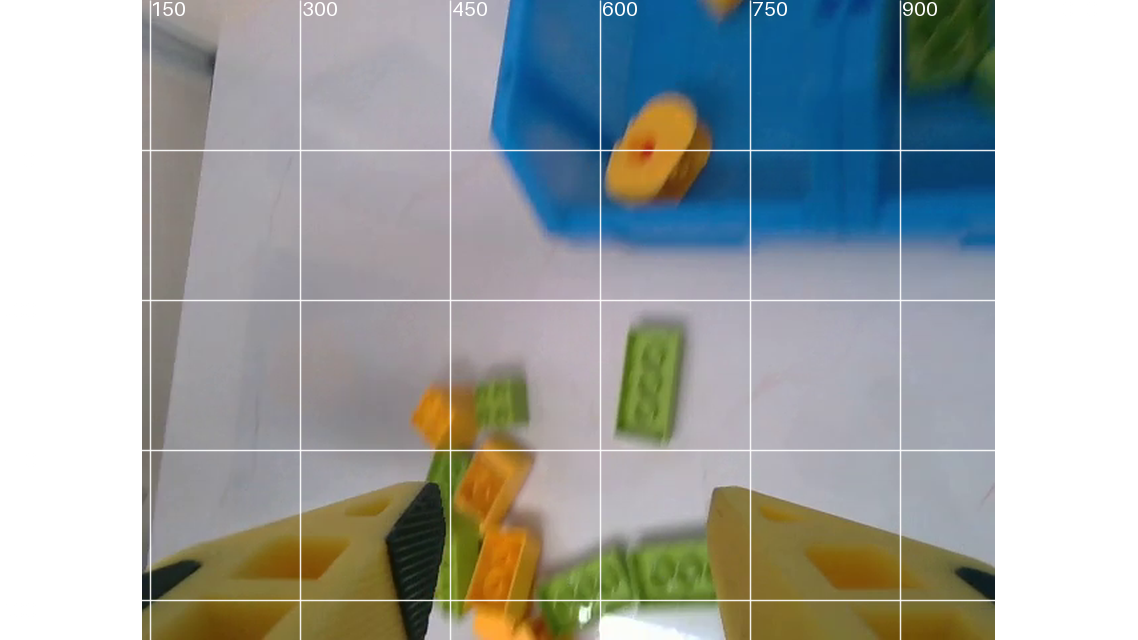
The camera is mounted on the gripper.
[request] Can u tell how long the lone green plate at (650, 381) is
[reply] 2.8 in.
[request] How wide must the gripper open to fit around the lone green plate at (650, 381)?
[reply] 1.4 in.
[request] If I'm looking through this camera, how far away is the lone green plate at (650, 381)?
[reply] 12.1 in.
